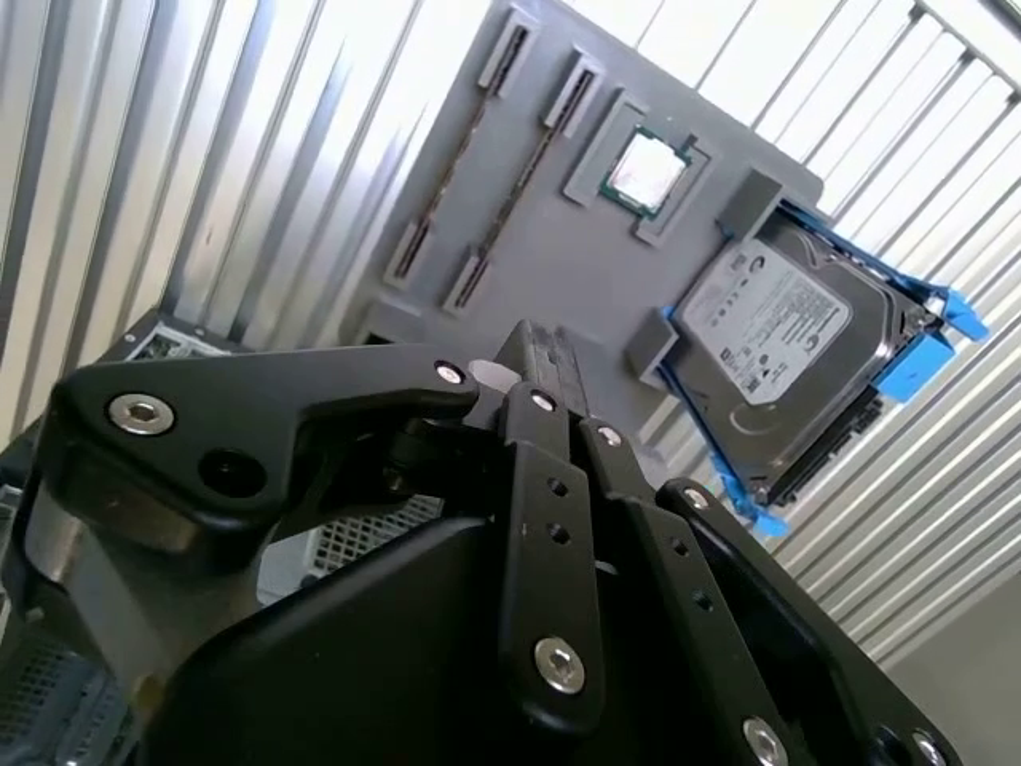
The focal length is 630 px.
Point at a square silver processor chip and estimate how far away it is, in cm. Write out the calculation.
Location: (646, 171)
Edges: (625, 203), (665, 143)
Size in pixels = √((665 - 625)² + (203 - 143)²) = 72 px
Physical size ≈ 3.5 cm
Depth = focal length · physical size / size in pixels = 630 · 3.5 / 72 = 30.6 cm
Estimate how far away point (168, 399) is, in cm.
7.3
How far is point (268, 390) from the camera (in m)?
0.08
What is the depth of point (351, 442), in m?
0.10
